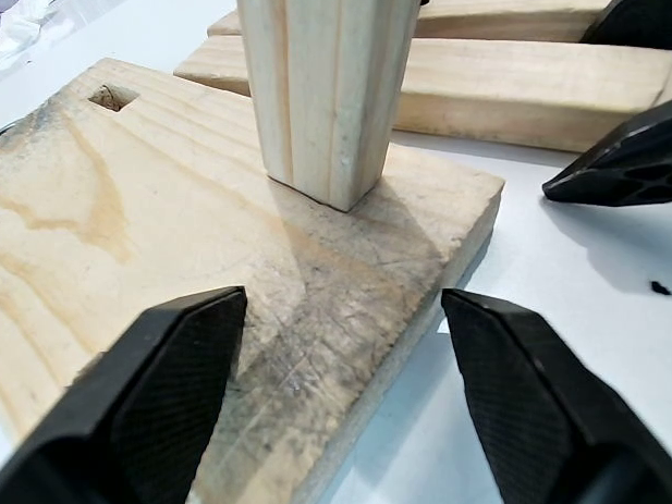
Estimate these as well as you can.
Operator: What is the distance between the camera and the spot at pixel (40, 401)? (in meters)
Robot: ~0.093 m
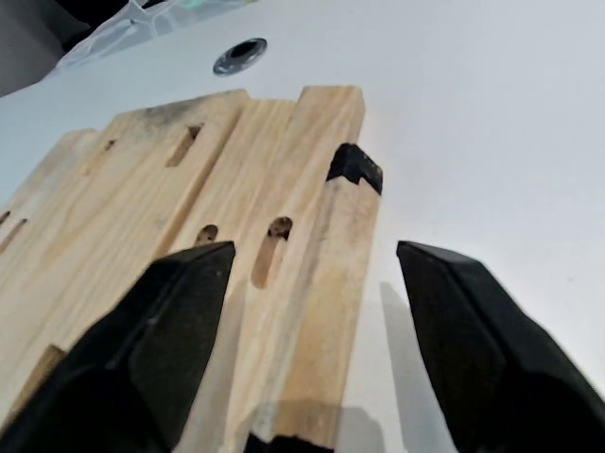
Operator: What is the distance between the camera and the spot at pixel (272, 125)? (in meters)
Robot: ~0.159 m
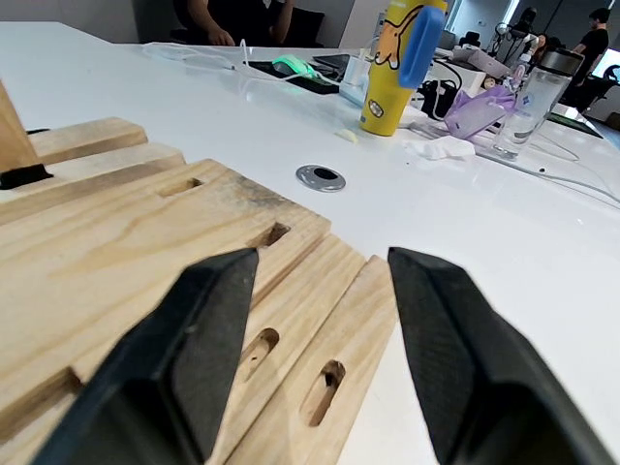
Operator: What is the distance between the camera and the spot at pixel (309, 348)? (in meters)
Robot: ~0.146 m
